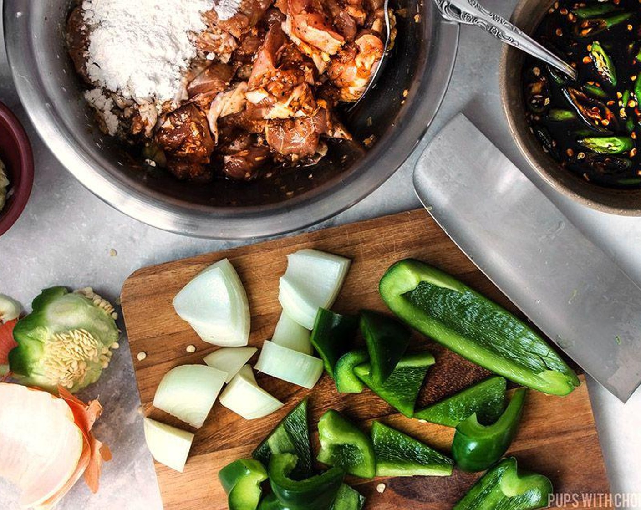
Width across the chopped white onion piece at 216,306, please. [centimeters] 3.7
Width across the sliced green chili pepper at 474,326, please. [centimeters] 3.3
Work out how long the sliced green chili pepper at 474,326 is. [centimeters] 12.2
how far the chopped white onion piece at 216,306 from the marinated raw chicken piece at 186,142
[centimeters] 9.9
